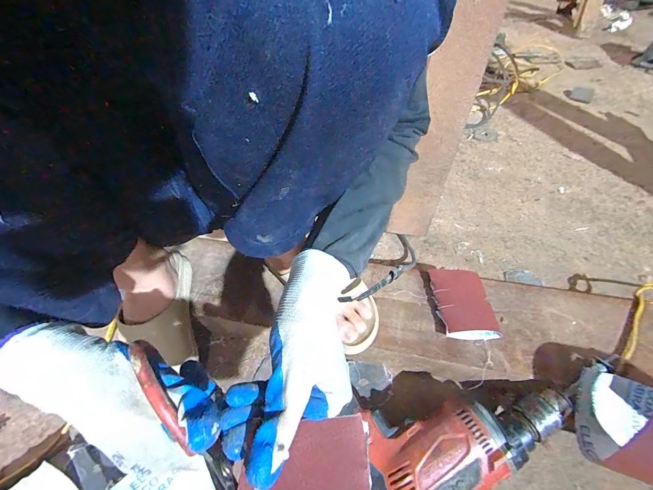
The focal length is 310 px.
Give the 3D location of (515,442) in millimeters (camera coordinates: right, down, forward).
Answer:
(197, 206, 323)

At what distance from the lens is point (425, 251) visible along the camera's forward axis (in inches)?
23.47

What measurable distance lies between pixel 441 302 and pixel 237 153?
34.4cm

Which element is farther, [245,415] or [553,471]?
[553,471]

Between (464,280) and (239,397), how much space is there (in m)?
0.370

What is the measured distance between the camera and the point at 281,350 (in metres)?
0.207

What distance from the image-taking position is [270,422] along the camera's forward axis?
190 mm

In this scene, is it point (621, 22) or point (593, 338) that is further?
point (621, 22)

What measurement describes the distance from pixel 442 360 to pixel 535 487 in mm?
164

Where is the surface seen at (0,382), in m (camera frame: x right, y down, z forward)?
(-0.205, 0.086, 0.195)

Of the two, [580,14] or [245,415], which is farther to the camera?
[580,14]

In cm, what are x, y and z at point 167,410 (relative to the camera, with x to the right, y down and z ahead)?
(-8.9, 9.3, 17.5)

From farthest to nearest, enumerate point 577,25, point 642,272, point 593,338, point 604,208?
point 577,25
point 604,208
point 642,272
point 593,338

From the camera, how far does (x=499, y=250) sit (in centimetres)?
59.3

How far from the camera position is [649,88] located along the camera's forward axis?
1.015 m

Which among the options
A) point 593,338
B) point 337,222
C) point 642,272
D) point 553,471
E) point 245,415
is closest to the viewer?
point 245,415

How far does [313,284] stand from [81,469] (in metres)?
0.388

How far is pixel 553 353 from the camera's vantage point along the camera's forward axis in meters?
0.392

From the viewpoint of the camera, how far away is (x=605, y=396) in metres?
0.352

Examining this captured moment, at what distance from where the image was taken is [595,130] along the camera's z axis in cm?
89.7

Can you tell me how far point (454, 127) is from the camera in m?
0.473

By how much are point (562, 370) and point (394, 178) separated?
0.321 metres

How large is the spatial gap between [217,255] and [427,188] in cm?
38.2
